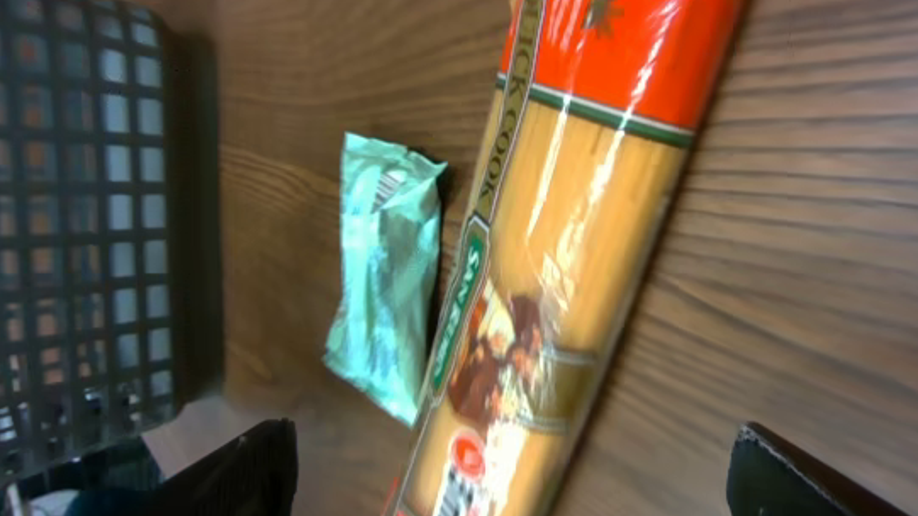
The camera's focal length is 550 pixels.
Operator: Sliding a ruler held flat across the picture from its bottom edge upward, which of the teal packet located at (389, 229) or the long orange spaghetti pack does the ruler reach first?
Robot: The teal packet
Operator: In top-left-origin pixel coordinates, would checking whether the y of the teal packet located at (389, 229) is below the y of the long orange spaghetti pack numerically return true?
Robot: No
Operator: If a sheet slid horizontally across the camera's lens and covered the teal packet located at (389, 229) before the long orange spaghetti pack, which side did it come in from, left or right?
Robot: Left
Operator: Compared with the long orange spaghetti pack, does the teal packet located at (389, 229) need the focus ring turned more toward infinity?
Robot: Yes
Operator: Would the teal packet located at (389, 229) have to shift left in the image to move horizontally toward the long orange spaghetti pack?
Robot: No
